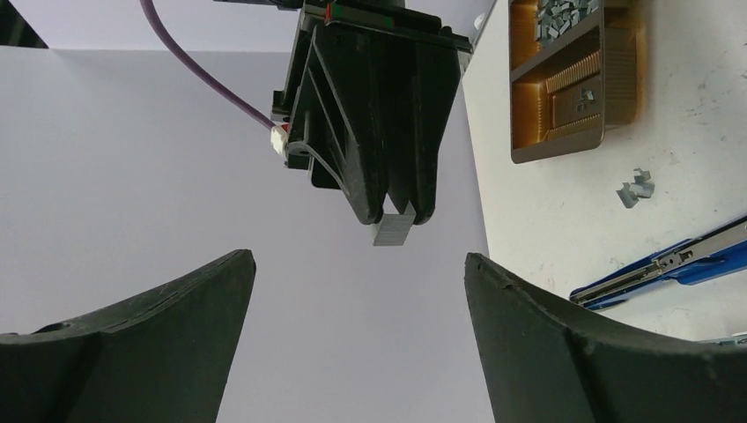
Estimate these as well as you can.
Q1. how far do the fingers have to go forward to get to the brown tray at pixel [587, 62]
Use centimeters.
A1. 33.4 cm

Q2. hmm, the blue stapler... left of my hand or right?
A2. right

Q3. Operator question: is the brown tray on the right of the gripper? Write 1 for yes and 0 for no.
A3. 1

